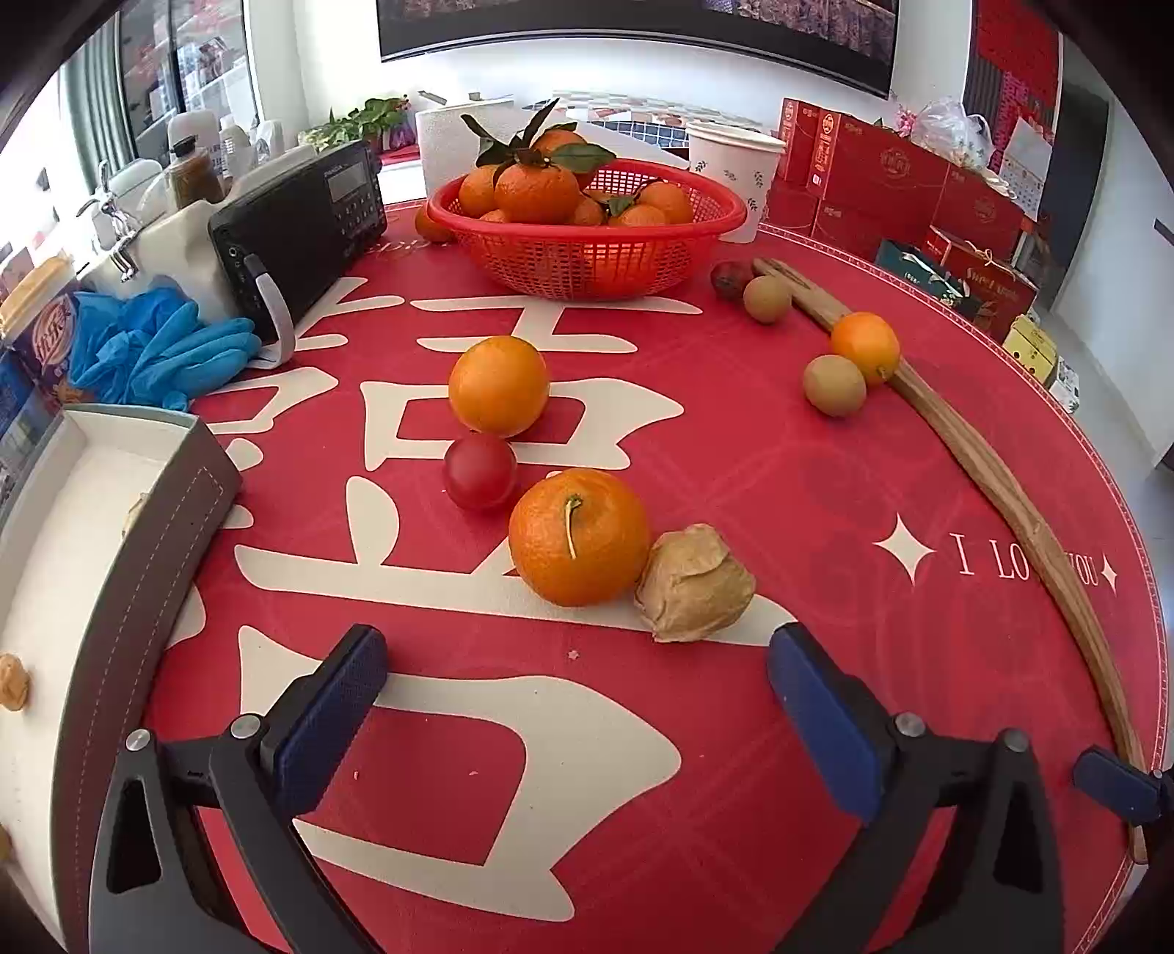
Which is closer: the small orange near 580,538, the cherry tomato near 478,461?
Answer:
the small orange
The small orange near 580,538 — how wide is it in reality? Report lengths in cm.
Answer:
~3.3 cm
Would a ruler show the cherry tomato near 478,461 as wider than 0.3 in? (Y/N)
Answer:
Y
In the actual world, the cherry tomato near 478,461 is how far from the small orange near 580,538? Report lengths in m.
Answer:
~0.044 m
